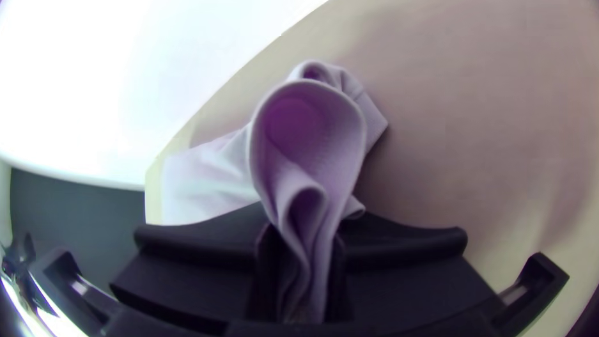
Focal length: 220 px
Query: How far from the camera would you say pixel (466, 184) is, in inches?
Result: About 3 inches
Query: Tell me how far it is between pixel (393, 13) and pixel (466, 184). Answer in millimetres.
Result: About 96 millimetres
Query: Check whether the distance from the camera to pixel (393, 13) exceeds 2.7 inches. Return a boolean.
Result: True
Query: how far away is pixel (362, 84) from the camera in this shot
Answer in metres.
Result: About 0.11 metres
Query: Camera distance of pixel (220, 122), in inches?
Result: About 8 inches
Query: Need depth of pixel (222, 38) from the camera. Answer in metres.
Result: About 0.18 metres
